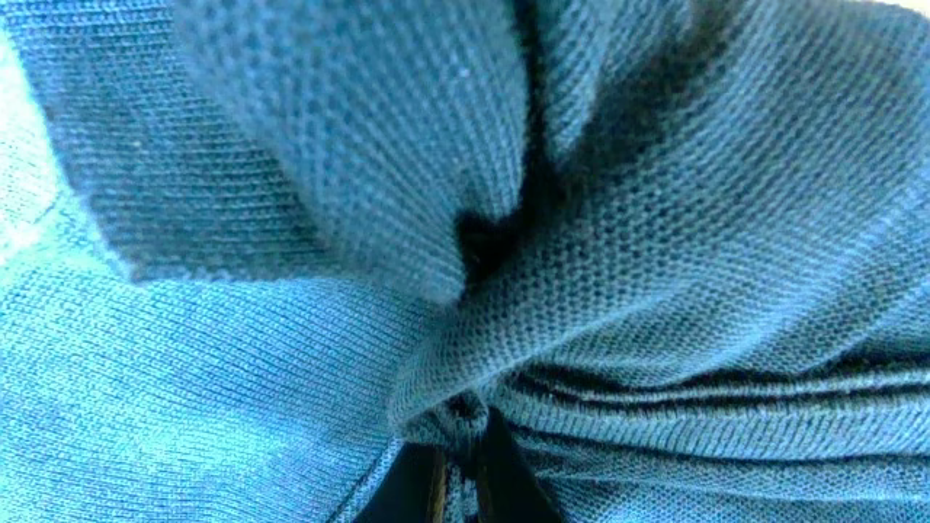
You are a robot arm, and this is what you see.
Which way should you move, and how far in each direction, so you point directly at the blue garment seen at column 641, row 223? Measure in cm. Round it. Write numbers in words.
Three centimetres to the right and five centimetres up

